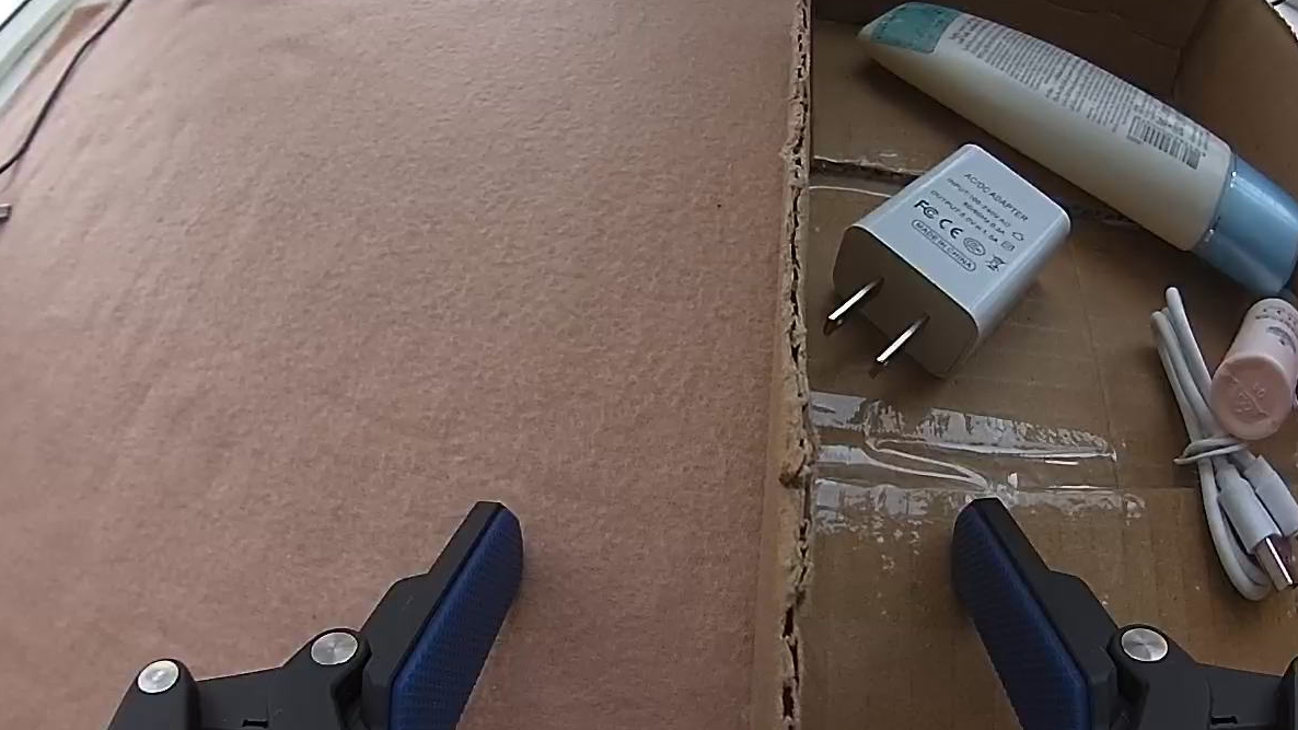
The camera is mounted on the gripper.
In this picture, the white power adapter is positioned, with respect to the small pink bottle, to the left.
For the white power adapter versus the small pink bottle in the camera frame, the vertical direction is up.
